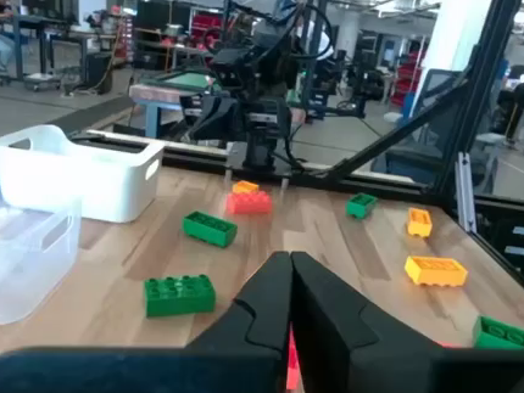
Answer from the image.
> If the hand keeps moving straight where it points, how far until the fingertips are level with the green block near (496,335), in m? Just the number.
0.206
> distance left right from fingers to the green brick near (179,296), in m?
0.084 left
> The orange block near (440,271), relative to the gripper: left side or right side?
right
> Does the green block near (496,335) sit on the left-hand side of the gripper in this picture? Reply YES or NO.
NO.
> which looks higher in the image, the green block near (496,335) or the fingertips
The fingertips.
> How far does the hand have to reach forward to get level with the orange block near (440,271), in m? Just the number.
0.319
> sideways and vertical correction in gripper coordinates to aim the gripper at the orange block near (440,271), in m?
0.205 right; 0.183 down
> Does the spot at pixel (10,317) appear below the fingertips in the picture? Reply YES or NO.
YES.
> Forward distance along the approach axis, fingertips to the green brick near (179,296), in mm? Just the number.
213
